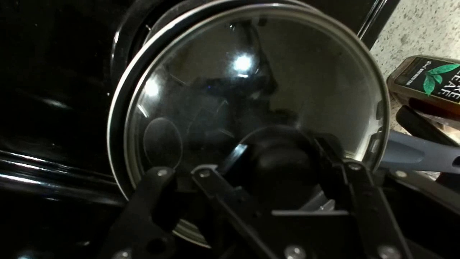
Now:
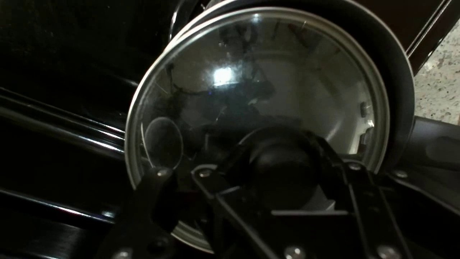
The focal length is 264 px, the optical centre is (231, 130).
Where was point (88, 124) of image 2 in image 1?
[10, 159]
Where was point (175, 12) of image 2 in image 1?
[117, 32]
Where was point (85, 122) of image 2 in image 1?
[6, 157]
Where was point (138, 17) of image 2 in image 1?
[73, 37]
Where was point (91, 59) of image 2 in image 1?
[13, 83]
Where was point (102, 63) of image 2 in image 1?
[28, 87]
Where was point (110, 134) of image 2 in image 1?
[40, 168]
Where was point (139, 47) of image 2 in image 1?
[75, 69]
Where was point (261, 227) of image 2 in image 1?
on the gripper
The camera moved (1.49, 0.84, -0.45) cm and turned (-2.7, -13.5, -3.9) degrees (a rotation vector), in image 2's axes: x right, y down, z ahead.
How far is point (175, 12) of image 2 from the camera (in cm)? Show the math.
Same point in image 1: (117, 32)
Lens distortion: small
Without the rotation = (117, 32) rotated by (2.7, 13.5, 3.9) degrees = (191, 19)
Parallax in x = 191 − 175 = 16 px
Pixels from centre = 191 − 231 = -40 px
Depth = (focal length × move right − pixels from centre × move ahead) / parallax = (264 × 1.49 − (-40) × (-0.45)) / 16 = (393.36 − 18) / 16 = 375.36 / 16 = 23.5 cm
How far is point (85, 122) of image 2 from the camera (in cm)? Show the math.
Same point in image 1: (6, 157)
Lens distortion: small
Without the rotation = (6, 157) rotated by (2.7, 13.5, 3.9) degrees = (96, 130)
Parallax in x = 96 − 85 = 11 px
Pixels from centre = 96 − 231 = -135 px
Depth = (focal length × move right − pixels from centre × move ahead) / parallax = (264 × 1.49 − (-135) × (-0.45)) / 11 = (393.36 − 60.75) / 11 = 332.61 / 11 = 30.2 cm
